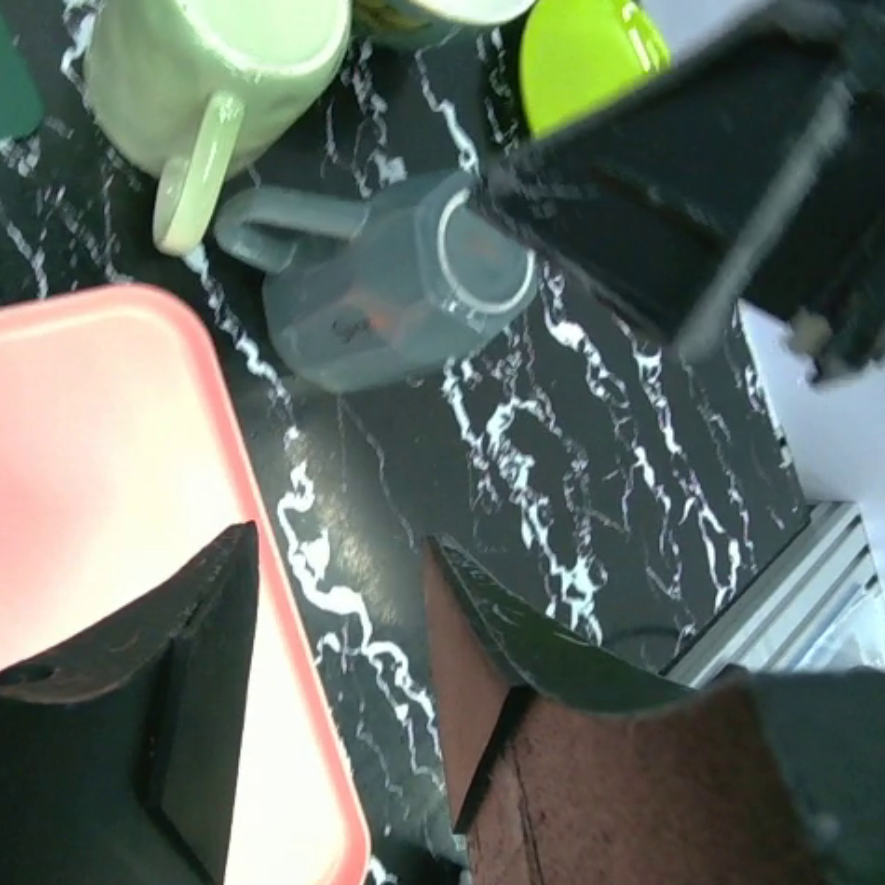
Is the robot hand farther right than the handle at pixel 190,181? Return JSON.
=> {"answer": true}
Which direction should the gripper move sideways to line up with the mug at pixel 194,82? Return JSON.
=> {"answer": "left"}
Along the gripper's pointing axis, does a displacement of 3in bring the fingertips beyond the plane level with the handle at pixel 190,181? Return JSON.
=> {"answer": false}
